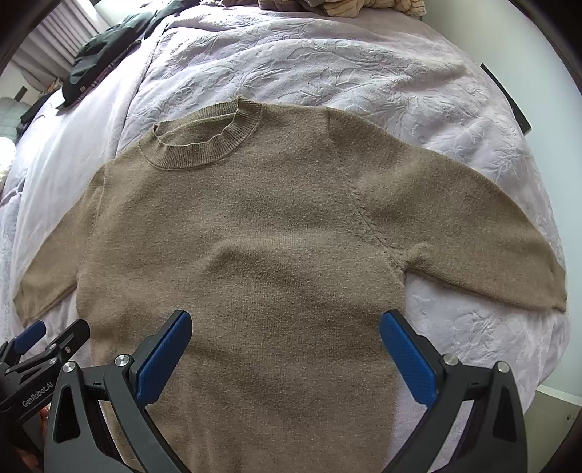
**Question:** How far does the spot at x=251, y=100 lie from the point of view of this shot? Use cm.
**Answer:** 22.3 cm

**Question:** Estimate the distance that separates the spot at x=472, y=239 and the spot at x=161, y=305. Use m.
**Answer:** 0.338 m

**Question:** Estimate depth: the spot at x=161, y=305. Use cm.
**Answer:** 20.7 cm

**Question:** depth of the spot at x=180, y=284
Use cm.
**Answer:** 21.0 cm

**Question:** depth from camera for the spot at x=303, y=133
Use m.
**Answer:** 0.221 m

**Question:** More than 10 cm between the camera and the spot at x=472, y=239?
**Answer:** yes

